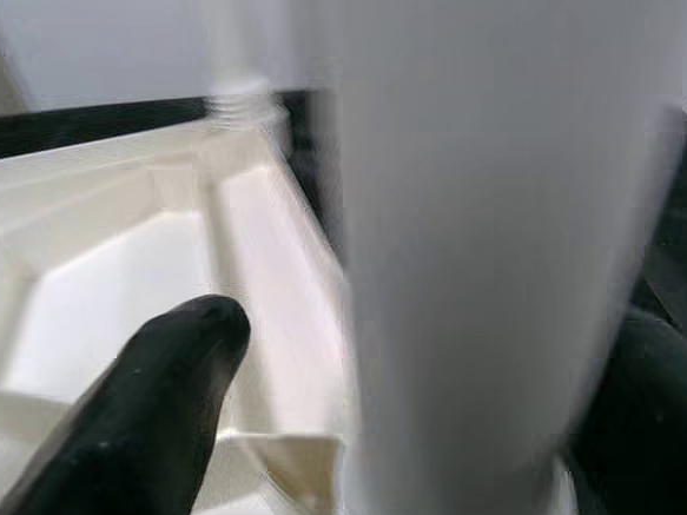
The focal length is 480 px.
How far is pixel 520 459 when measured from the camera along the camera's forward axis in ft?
0.205

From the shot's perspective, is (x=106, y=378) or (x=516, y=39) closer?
(x=516, y=39)

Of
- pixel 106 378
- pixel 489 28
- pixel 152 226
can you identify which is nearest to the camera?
pixel 489 28

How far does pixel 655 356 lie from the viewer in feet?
0.216

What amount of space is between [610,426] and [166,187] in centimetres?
34.1

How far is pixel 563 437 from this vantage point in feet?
0.216

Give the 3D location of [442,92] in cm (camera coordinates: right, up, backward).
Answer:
(0.9, 1.5, -4.4)

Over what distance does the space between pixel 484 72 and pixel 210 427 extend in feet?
0.206

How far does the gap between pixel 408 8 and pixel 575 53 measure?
1.5cm

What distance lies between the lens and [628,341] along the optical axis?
68 mm

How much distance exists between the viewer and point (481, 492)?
0.064 m

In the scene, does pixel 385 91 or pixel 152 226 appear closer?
pixel 385 91

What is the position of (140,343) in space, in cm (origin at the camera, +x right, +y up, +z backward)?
(-3.2, -1.3, -7.4)

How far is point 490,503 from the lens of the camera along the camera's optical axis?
2.58 inches

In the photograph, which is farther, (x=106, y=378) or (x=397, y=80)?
(x=106, y=378)

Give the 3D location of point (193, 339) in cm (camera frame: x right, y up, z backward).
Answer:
(-2.4, -1.3, -7.6)

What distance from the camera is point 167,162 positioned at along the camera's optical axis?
0.353 metres

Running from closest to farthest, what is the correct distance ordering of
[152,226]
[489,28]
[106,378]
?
[489,28]
[106,378]
[152,226]

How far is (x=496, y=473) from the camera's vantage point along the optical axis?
0.205 ft

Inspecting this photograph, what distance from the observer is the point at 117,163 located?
0.336m

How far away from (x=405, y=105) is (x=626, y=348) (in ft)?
0.163
